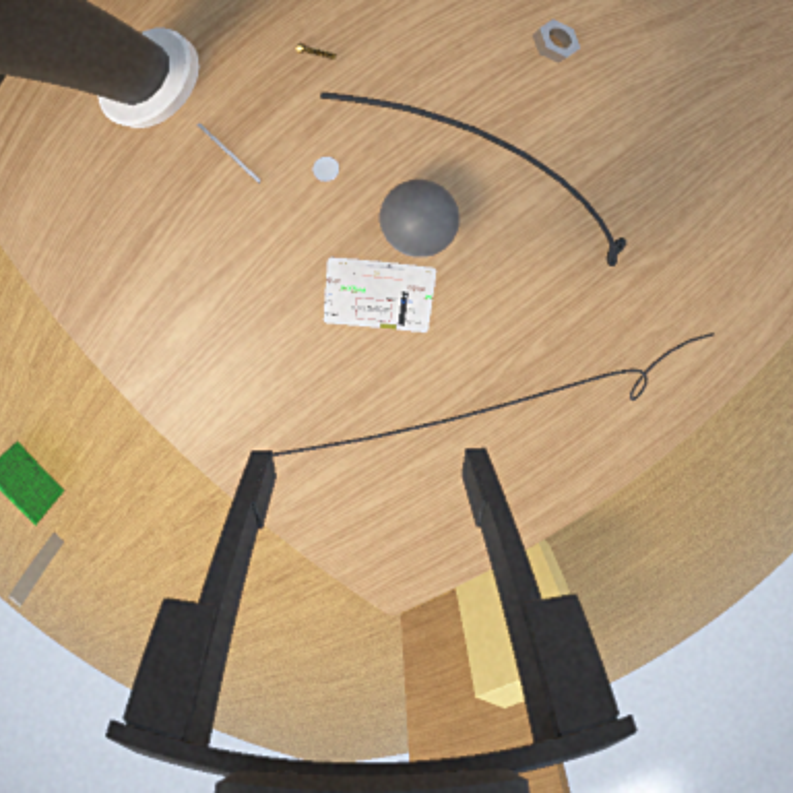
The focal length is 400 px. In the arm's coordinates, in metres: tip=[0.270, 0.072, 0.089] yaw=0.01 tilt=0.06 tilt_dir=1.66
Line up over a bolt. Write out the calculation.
Bolt: pixel (316, 52)
Spot straight below the gripper: (368, 340)
Offset right in the image ~ -0.036 m
Offset up in the image ~ 0.238 m
Image right, in the arm's axes = (cos(yaw), sin(yaw)) = (cos(0.01), sin(0.01)) = (1.000, 0.010)
Image up, in the arm's axes = (-sin(yaw), cos(yaw)) = (-0.010, 1.000)
Move = offset right * image right + offset up * image up = -0.036 * (1.000, 0.010) + 0.238 * (-0.010, 1.000) = (-0.038, 0.238) m
Goal = tip + move = (0.270, 0.072) + (-0.038, 0.238) = (0.232, 0.310) m
Distance to move = sqrt((-0.038)**2 + 0.238**2) = 0.241 m
Already lined up (within 0.02 m)? 0.241 >= 0.02, so no
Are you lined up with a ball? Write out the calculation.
Ball: pixel (420, 217)
Spot straight below the gripper: (368, 340)
Offset right in the image ~ 0.034 m
Offset up in the image ~ 0.101 m
Image right, in the arm's axes = (cos(yaw), sin(yaw)) = (cos(0.01), sin(0.01)) = (1.000, 0.010)
Image up, in the arm's axes = (-sin(yaw), cos(yaw)) = (-0.010, 1.000)
Move = offset right * image right + offset up * image up = 0.034 * (1.000, 0.010) + 0.101 * (-0.010, 1.000) = (0.033, 0.101) m
Goal = tip + move = (0.270, 0.072) + (0.033, 0.101) = (0.303, 0.173) m
Distance to move = sqrt(0.033**2 + 0.101**2) = 0.106 m
Lined up (within 0.02 m)? 0.106 >= 0.02, so no
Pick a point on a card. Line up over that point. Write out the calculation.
Card: pixel (378, 294)
Spot straight below the gripper: (368, 340)
Offset right in the image ~ 0.009 m
Offset up in the image ~ 0.039 m
Image right, in the arm's axes = (cos(yaw), sin(yaw)) = (cos(0.01), sin(0.01)) = (1.000, 0.010)
Image up, in the arm's axes = (-sin(yaw), cos(yaw)) = (-0.010, 1.000)
Move = offset right * image right + offset up * image up = 0.009 * (1.000, 0.010) + 0.039 * (-0.010, 1.000) = (0.009, 0.039) m
Goal = tip + move = (0.270, 0.072) + (0.009, 0.039) = (0.279, 0.111) m
Distance to move = sqrt(0.009**2 + 0.039**2) = 0.040 m
Already lined up (within 0.02 m)? 0.040 >= 0.02, so no
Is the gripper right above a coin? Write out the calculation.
Coin: pixel (325, 168)
Spot straight below the gripper: (368, 340)
Offset right in the image ~ -0.031 m
Offset up in the image ~ 0.140 m
Image right, in the arm's axes = (cos(yaw), sin(yaw)) = (cos(0.01), sin(0.01)) = (1.000, 0.010)
Image up, in the arm's axes = (-sin(yaw), cos(yaw)) = (-0.010, 1.000)
Move = offset right * image right + offset up * image up = -0.031 * (1.000, 0.010) + 0.140 * (-0.010, 1.000) = (-0.032, 0.140) m
Goal = tip + move = (0.270, 0.072) + (-0.032, 0.140) = (0.238, 0.212) m
Distance to move = sqrt((-0.032)**2 + 0.140**2) = 0.144 m
Lined up (within 0.02 m)? 0.144 >= 0.02, so no
